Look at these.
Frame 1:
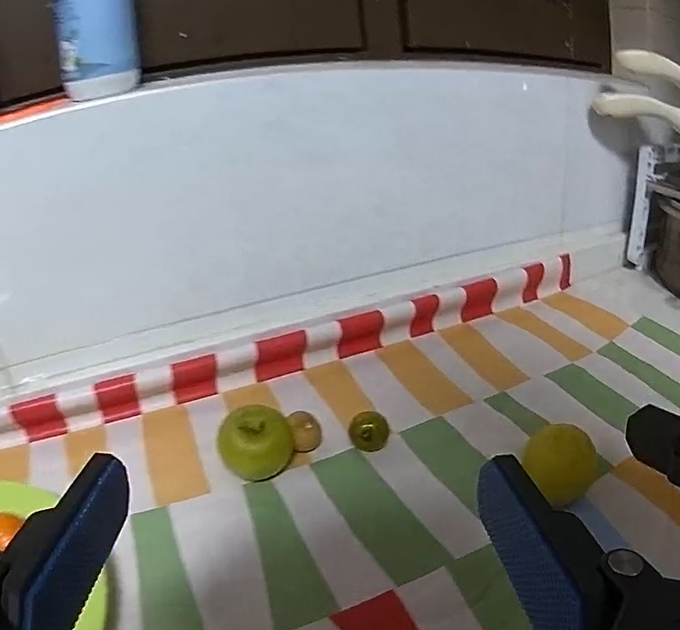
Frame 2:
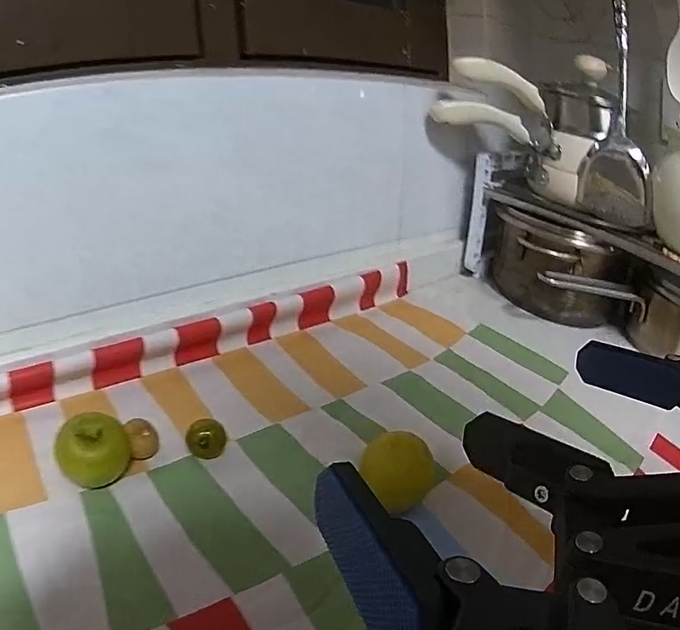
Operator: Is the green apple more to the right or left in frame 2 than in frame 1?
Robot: left
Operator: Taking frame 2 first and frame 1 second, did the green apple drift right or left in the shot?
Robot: right
